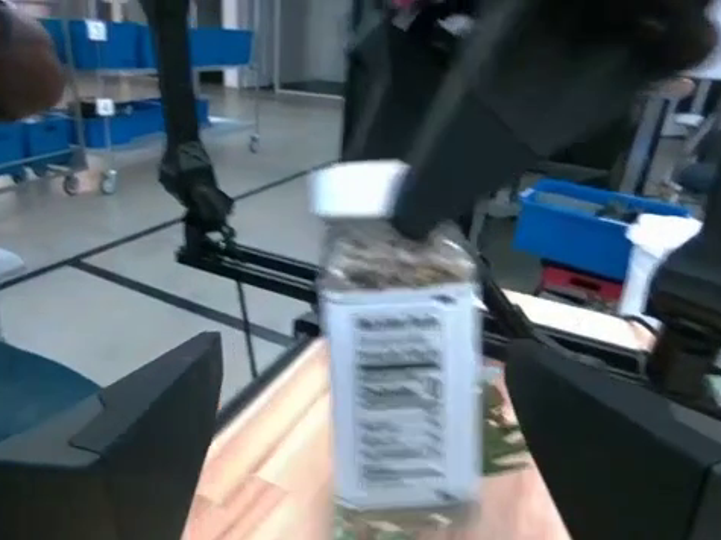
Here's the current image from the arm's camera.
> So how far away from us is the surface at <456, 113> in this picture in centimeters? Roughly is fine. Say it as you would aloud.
twelve centimetres
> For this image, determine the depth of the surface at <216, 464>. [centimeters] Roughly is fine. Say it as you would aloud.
thirty-nine centimetres
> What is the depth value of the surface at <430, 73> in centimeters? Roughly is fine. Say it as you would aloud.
eighteen centimetres
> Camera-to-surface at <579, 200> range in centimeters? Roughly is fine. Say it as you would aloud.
two hundred centimetres
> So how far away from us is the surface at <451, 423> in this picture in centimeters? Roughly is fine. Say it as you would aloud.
fourteen centimetres
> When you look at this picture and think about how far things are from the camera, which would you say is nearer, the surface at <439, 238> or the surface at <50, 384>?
the surface at <439, 238>
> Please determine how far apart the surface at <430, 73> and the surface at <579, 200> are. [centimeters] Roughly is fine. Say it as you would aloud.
two hundred two centimetres
